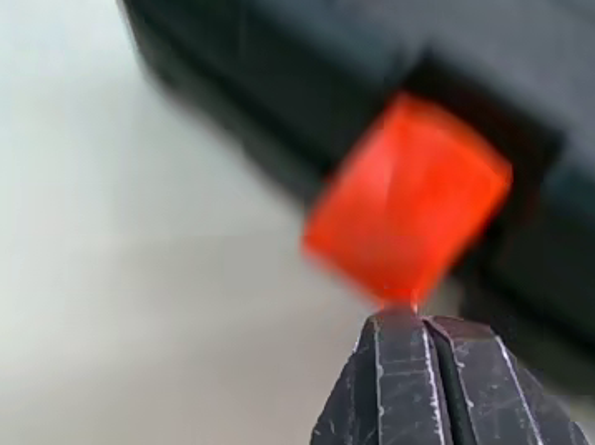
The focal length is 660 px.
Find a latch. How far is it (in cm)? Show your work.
Position in the image: (404, 200)
Edges: (347, 158), (464, 249)
Span in pixels = √((464 − 347)² + (249 − 158)²) = 148 px
Physical span ≈ 2.9 cm
Distance from the camera = focal length × physical span / span in pixels = 660 × 2.9 / 148 = 12.9 cm
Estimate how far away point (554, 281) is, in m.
0.132
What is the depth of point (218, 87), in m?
0.164
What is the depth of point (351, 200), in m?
0.125
